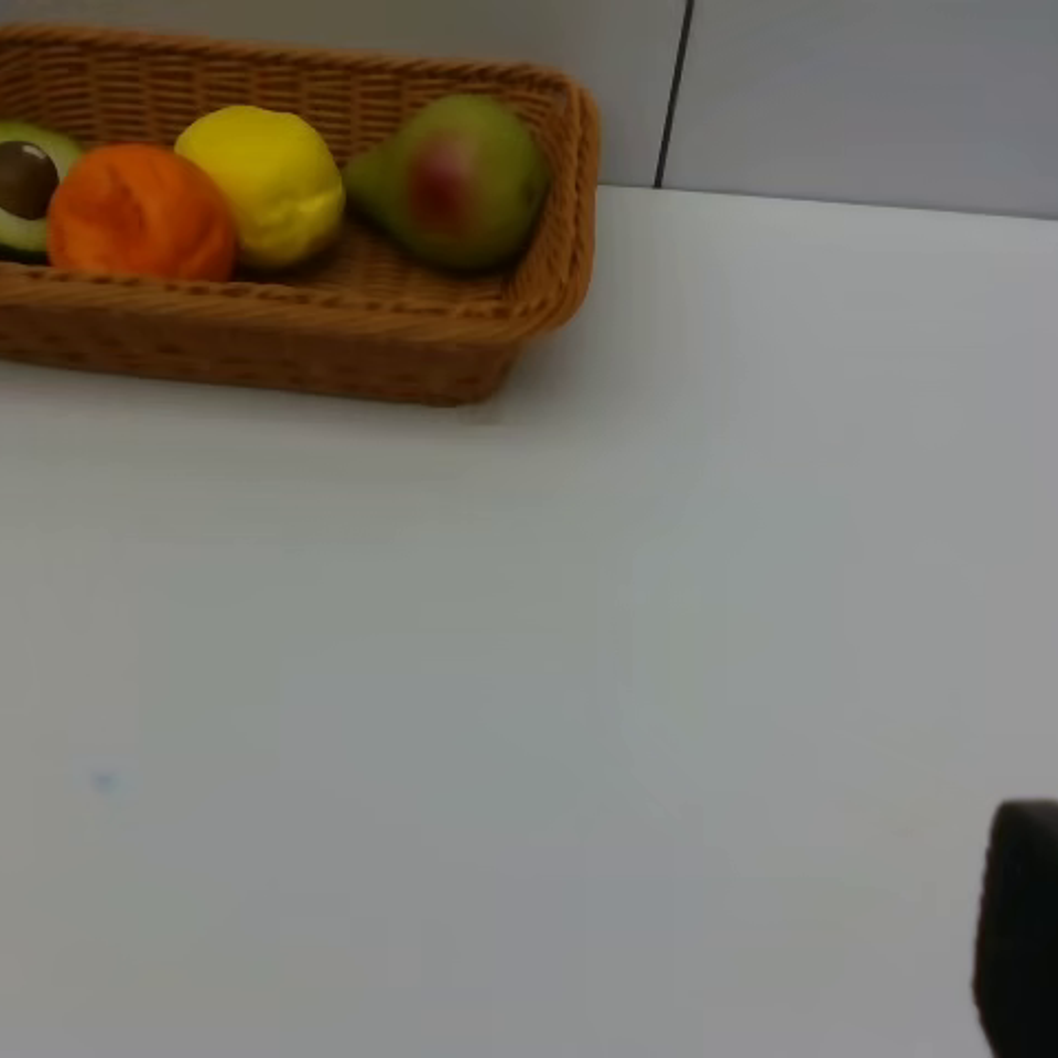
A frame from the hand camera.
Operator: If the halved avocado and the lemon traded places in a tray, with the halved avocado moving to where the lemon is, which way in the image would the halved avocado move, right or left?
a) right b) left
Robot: a) right
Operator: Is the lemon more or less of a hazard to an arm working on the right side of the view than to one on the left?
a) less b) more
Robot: a) less
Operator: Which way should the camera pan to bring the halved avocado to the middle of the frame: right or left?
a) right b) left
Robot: b) left
